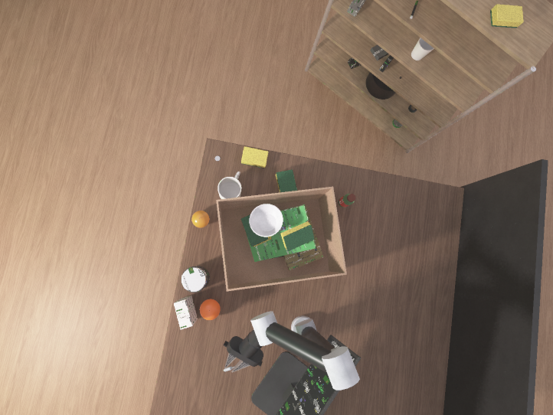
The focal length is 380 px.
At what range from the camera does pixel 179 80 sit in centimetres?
236.5

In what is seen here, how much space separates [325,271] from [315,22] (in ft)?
5.951

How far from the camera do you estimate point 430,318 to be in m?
1.489

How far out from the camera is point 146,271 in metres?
2.180

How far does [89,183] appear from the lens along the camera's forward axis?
87.35 inches

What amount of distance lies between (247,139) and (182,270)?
115.8cm

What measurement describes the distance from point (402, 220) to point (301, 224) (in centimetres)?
49.3

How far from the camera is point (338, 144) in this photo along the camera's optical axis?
2.411 meters

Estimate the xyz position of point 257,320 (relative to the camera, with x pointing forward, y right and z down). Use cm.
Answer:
(103.1, -5.1, 30.8)

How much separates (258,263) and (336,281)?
31.2 cm

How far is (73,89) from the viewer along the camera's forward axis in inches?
90.14

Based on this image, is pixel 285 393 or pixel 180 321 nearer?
pixel 180 321

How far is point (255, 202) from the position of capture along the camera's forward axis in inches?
54.43

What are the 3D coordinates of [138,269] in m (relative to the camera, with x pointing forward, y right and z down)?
(2.177, -0.800, 0.357)

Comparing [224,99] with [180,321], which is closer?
[180,321]

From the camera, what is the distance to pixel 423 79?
5.992 ft

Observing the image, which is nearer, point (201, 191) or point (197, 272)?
point (197, 272)
